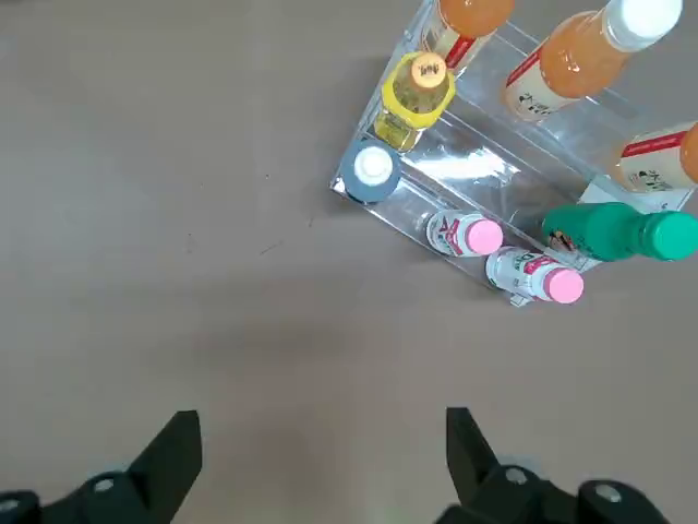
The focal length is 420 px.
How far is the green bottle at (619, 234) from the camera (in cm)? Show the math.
Physical size ≈ 6.1 cm
Endpoints: (619, 202), (619, 259)
Size in the image = 259 - 202 = 57 px
Depth = focal length × physical size / size in the image = 420 × 6.1 / 57 = 44.9 cm
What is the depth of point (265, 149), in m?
0.65
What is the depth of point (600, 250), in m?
0.45
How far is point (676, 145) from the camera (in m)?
0.37
